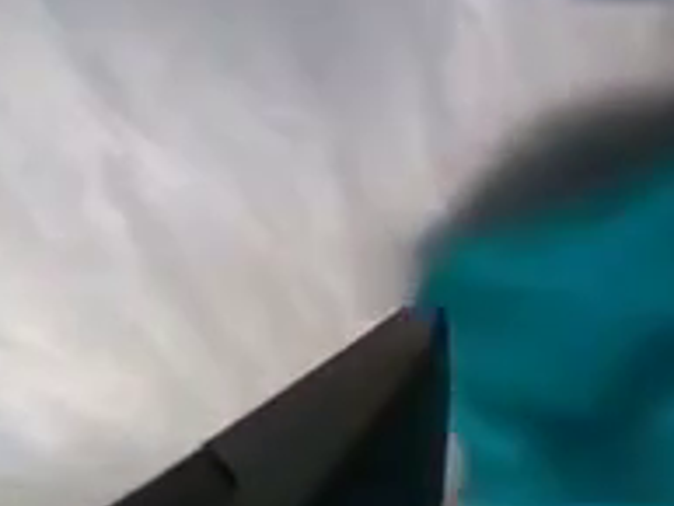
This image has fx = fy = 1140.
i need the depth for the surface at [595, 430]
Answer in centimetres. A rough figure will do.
The depth is 14 cm.
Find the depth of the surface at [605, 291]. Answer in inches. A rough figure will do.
It's about 5 in away.
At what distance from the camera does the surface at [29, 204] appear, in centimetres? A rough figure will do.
Estimated at 13 cm.
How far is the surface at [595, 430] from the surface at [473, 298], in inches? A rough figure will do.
Roughly 1 in.
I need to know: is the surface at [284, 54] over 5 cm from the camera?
yep
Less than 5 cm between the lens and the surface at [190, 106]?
nope
